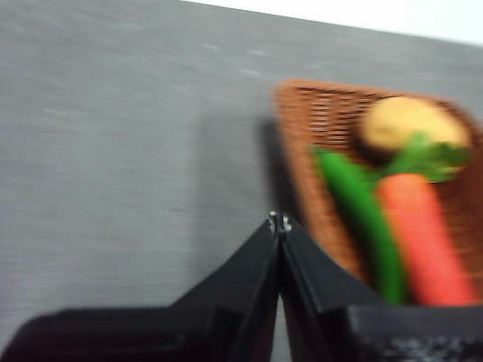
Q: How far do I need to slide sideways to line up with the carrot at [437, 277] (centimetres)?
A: Looks like 9.7cm to the right.
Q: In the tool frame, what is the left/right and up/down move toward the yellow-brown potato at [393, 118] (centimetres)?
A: The gripper should go 9.6cm to the right and 3.0cm down.
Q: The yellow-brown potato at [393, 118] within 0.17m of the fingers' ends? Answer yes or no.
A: no
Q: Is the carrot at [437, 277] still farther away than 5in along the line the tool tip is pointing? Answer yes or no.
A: no
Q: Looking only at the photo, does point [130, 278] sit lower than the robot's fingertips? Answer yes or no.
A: Yes.
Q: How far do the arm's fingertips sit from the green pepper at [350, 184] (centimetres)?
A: Around 17.5cm, I'd say.
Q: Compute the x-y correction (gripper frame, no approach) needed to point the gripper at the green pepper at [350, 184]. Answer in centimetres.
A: The alignment correction needed for the green pepper at [350, 184] in the gripper frame is 5.2cm to the right and 6.1cm down.
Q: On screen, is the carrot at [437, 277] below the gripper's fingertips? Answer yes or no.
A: Yes.
